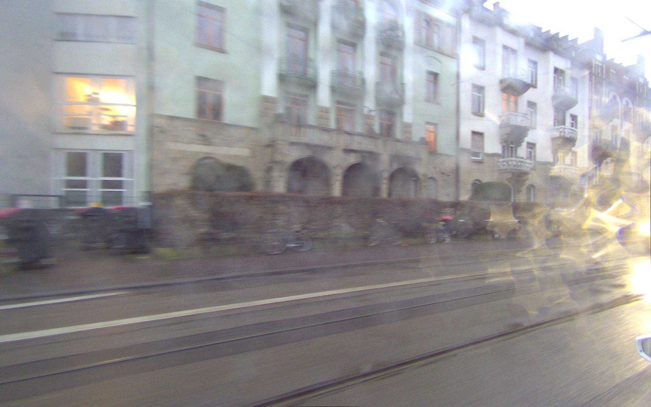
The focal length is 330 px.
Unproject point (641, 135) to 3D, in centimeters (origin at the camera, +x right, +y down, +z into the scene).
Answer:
(3950, -859, 4207)

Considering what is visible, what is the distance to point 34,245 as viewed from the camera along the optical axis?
26.3 ft

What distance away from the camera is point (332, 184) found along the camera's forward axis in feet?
55.8

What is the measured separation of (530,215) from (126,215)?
20.3m

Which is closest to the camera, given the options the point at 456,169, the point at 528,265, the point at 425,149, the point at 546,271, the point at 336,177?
the point at 546,271

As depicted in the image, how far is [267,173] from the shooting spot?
1677cm

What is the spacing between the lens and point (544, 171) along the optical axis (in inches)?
1196

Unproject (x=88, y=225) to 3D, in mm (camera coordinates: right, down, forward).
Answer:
(-8072, 618, 11248)

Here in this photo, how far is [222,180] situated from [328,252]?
448 centimetres

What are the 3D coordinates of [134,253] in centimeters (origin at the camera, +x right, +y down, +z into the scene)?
(-587, 138, 1010)

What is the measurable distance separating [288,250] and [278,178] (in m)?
5.37

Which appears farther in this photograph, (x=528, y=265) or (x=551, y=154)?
(x=551, y=154)

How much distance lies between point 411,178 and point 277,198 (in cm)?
1357

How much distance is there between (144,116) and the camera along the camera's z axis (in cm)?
1445

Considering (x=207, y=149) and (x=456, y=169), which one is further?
(x=456, y=169)

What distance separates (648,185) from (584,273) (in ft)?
166

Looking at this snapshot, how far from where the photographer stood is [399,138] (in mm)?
19068

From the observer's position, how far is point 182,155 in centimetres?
1521

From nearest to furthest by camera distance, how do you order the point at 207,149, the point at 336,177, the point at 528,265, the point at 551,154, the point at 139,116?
the point at 528,265 < the point at 139,116 < the point at 207,149 < the point at 336,177 < the point at 551,154

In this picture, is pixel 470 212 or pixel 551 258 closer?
pixel 551 258

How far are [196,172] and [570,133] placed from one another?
33.6 m

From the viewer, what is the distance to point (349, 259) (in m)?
9.68

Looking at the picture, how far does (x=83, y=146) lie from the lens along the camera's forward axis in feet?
55.8
